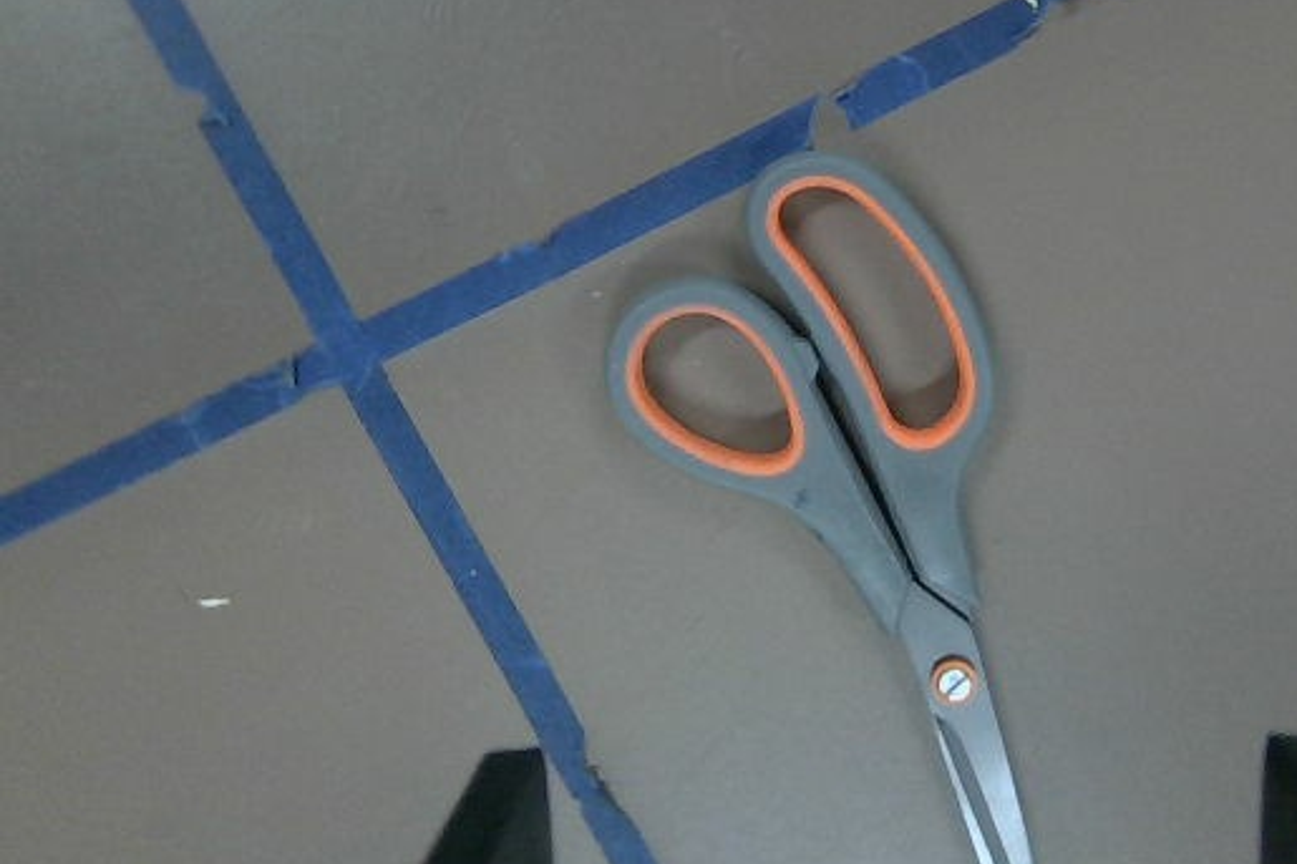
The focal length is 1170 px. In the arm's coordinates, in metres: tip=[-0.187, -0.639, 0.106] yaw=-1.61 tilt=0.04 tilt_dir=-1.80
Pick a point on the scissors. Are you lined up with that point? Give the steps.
Scissors: at (870, 479)
Going straight down, the gripper lands at: (850, 554)
Offset right in the picture ~ 0.005 m
Offset up in the picture ~ 0.016 m
Picture right, in the arm's axes = (cos(yaw), sin(yaw)) = (cos(-1.61), sin(-1.61)) = (-0.039, -0.999)
Picture up, in the arm's axes = (-sin(yaw), cos(yaw)) = (0.999, -0.039)
Move = offset right * picture right + offset up * picture up = 0.005 * (-0.039, -0.999) + 0.016 * (0.999, -0.039) = (0.016, -0.006) m
Target = tip + move = (-0.187, -0.639) + (0.016, -0.006) = (-0.171, -0.645) m
Length of the move = sqrt(0.016**2 + (-0.006)**2) = 0.017 m
Lined up (within 0.02 m)? 0.017 < 0.02, so yes
